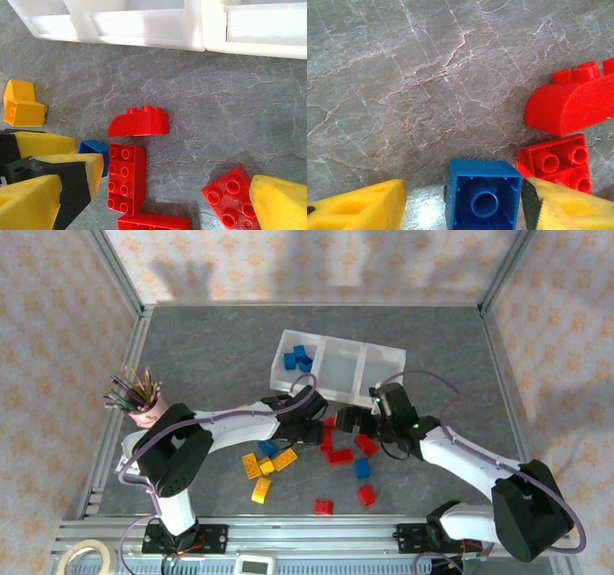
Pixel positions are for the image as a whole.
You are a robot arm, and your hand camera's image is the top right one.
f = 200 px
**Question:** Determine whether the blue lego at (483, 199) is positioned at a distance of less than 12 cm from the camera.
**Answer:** Yes.

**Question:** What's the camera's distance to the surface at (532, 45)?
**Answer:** 10.8 cm.

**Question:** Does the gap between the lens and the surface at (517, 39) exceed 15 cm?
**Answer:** No.

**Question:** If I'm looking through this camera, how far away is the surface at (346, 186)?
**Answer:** 10.0 cm.

